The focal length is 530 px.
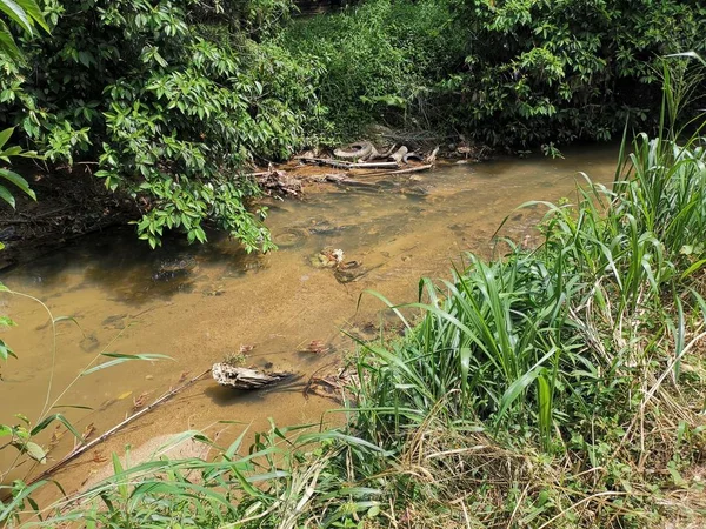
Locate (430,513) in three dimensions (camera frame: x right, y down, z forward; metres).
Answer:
(0.25, 0.80, 1.71)

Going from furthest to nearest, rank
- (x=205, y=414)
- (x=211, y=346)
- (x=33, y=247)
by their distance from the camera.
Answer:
(x=33, y=247) → (x=211, y=346) → (x=205, y=414)

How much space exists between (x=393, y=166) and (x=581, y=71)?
2517mm

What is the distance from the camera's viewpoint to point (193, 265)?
183 inches

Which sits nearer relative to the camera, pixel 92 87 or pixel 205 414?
pixel 205 414

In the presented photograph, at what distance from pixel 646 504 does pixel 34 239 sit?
16.5 feet

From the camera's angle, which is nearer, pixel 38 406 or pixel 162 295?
pixel 38 406

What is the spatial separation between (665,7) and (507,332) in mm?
6285

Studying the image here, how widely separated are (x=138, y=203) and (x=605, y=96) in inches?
239

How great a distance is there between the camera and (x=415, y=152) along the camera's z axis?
23.7 ft

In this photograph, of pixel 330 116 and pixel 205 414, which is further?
pixel 330 116

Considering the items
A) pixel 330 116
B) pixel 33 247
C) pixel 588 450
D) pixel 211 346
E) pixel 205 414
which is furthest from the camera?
pixel 330 116

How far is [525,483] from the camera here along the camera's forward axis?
175 centimetres

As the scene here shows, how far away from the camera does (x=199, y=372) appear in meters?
3.37

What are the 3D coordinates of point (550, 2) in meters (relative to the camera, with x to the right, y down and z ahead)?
(2.40, -3.19, 6.46)

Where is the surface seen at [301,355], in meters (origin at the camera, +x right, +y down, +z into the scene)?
(-0.34, 0.61, 3.54)

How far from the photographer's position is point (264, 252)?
457 cm

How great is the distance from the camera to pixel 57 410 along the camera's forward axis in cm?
305

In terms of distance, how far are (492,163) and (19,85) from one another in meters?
5.33

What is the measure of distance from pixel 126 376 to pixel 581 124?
642cm

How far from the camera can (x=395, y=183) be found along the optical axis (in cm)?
641

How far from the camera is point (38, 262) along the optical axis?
15.0 ft

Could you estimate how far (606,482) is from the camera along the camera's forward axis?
175 centimetres
